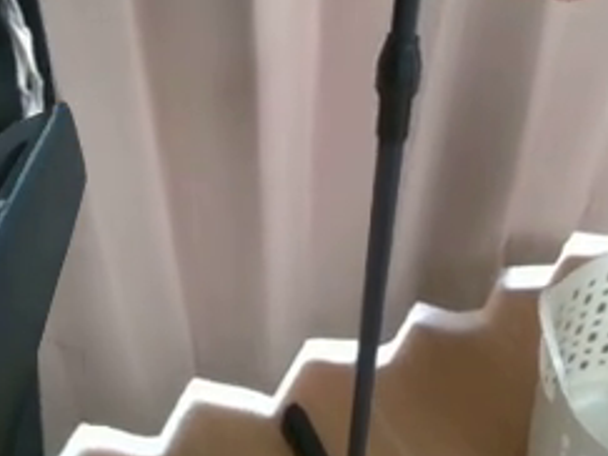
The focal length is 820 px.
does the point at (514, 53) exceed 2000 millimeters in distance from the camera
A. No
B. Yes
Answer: A. No
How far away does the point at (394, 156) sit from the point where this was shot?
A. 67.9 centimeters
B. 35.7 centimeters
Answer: A. 67.9 centimeters
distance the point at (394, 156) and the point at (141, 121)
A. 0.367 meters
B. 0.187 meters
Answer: A. 0.367 meters
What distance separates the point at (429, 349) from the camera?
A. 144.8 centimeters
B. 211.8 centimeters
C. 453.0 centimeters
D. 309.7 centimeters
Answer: A. 144.8 centimeters
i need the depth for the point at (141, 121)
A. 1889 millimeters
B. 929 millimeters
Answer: B. 929 millimeters
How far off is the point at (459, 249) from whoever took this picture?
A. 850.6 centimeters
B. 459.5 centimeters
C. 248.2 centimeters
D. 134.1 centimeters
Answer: D. 134.1 centimeters
